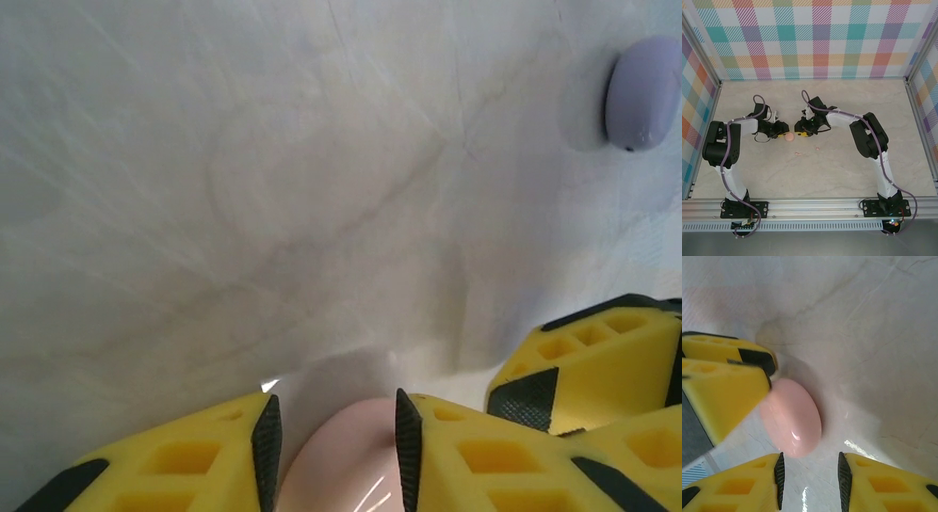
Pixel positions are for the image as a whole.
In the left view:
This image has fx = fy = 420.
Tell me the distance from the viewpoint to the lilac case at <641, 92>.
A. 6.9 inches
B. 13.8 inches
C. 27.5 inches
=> A. 6.9 inches
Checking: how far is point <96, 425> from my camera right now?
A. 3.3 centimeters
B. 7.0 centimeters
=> B. 7.0 centimeters
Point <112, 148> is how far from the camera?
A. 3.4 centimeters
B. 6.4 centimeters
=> B. 6.4 centimeters
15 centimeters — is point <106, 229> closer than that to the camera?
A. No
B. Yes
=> B. Yes
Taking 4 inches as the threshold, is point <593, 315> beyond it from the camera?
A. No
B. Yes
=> B. Yes
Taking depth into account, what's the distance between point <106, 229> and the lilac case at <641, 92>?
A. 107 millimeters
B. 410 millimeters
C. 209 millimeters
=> C. 209 millimeters
